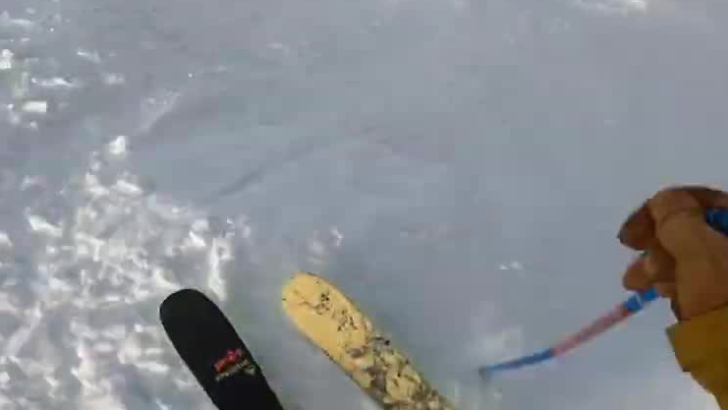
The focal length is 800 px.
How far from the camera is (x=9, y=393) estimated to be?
3.45 meters

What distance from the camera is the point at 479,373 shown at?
3.55 m

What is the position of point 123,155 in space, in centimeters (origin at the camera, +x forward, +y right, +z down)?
(458, -136, -28)

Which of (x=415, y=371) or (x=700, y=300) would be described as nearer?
(x=700, y=300)

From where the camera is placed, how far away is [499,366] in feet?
11.5

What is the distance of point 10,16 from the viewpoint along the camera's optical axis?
5917mm

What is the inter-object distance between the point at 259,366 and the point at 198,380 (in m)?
0.27

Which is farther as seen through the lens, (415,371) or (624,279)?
(415,371)

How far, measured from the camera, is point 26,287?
3.86 meters

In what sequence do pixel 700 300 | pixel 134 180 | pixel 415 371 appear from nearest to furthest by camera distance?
pixel 700 300
pixel 415 371
pixel 134 180

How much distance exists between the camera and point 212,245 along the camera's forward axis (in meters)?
4.01

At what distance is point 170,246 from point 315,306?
0.86m

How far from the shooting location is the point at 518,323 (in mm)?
3735

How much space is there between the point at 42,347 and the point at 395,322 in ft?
5.11

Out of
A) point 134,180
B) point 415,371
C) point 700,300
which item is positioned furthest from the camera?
point 134,180

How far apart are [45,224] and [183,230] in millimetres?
724

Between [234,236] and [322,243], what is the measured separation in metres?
0.44

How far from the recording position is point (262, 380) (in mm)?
3401

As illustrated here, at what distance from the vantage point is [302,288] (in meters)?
3.68

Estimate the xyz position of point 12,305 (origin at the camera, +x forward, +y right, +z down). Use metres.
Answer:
(3.79, -1.61, 0.46)

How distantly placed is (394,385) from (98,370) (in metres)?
1.27

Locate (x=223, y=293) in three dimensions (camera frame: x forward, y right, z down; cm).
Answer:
(381, -65, 41)
